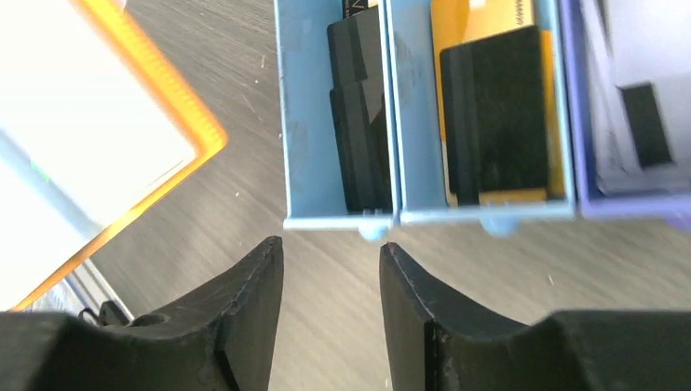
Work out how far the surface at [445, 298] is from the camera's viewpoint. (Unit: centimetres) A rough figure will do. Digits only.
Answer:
9
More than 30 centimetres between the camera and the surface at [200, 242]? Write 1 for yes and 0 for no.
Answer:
1
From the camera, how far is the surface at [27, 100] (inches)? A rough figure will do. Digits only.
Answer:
6
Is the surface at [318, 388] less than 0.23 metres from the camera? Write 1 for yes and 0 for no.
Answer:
0
